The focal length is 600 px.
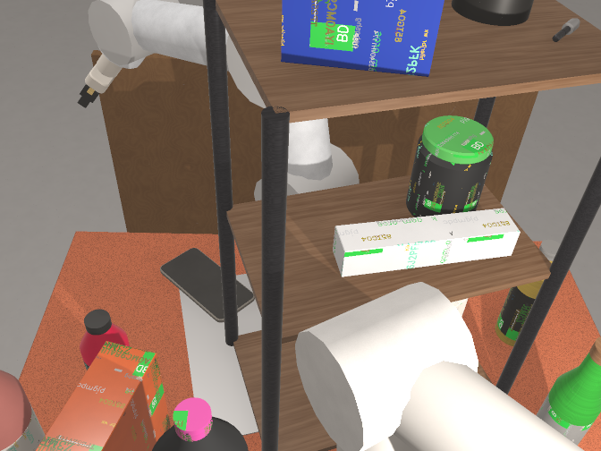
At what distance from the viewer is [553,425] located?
73.1 cm

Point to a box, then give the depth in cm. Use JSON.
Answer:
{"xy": [423, 241], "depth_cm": 65.4}

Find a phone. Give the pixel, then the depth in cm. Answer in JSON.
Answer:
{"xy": [203, 282], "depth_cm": 99.7}

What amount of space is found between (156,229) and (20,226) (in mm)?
1165

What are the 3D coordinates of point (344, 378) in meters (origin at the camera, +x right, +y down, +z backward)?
(0.032, 0.109, -0.432)

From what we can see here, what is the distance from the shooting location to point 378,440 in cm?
45.9

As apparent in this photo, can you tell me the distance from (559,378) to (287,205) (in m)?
0.395

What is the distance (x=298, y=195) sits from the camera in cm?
76.4

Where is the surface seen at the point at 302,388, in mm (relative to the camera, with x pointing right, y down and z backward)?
(3, 230, -854)

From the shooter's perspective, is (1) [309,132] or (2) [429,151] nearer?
(2) [429,151]

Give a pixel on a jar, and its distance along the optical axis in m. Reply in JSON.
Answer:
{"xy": [449, 166], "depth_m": 0.662}

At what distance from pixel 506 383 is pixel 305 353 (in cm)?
44.9

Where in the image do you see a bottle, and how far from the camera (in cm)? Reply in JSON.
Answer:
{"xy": [580, 392], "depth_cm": 68.6}

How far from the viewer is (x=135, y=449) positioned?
710 mm

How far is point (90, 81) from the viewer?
3.620 feet

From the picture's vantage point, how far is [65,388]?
0.856 meters

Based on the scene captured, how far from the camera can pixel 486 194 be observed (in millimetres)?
783

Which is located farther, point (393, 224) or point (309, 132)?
point (309, 132)

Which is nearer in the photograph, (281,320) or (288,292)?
(281,320)

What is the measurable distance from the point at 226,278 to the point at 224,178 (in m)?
0.169

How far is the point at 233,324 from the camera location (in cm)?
88.3
